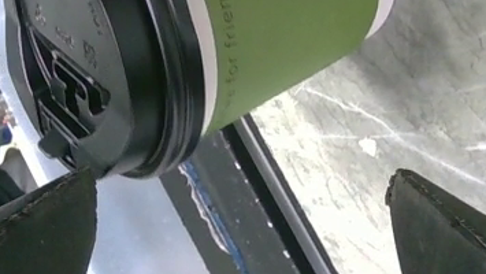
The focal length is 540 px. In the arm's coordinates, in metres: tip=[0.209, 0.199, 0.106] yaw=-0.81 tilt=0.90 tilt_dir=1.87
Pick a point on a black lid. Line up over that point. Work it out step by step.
Black lid: at (101, 39)
Spot straight below the gripper: (441, 80)
Error right in the image ≈ -0.024 m
Error up in the image ≈ 0.042 m
Image right, in the arm's axes = (cos(yaw), sin(yaw)) = (cos(-0.81), sin(-0.81)) = (0.689, -0.724)
Image up, in the arm's axes = (-sin(yaw), cos(yaw)) = (0.724, 0.689)
Move = error right × image right + error up × image up = -0.024 × (0.689, -0.724) + 0.042 × (0.724, 0.689) = (0.014, 0.046) m
Target = tip + move = (0.209, 0.199) + (0.014, 0.046) = (0.223, 0.245) m
Length of the move = √(0.014² + 0.046²) = 0.048 m
Lined up before the move (within 0.02 m)? 0.048 ≥ 0.02, so no
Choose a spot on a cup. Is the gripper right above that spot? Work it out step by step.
Cup: at (167, 11)
Spot straight below the gripper: (441, 80)
Error right in the image ≈ -0.014 m
Error up in the image ≈ 0.048 m
Image right, in the arm's axes = (cos(yaw), sin(yaw)) = (cos(-0.81), sin(-0.81)) = (0.689, -0.724)
Image up, in the arm's axes = (-sin(yaw), cos(yaw)) = (0.724, 0.689)
Move = error right × image right + error up × image up = -0.014 × (0.689, -0.724) + 0.048 × (0.724, 0.689) = (0.025, 0.043) m
Target = tip + move = (0.209, 0.199) + (0.025, 0.043) = (0.234, 0.242) m
Length of the move = √(0.025² + 0.043²) = 0.050 m
Lined up (within 0.02 m)? 0.050 ≥ 0.02, so no
